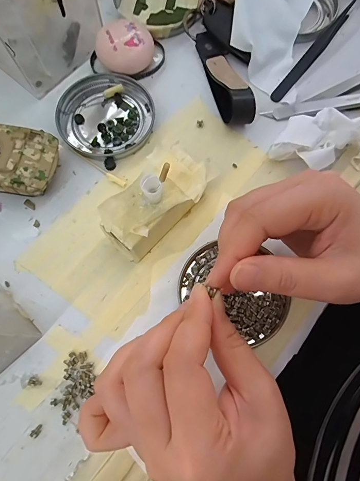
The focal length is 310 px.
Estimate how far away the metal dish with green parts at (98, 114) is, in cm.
26.2
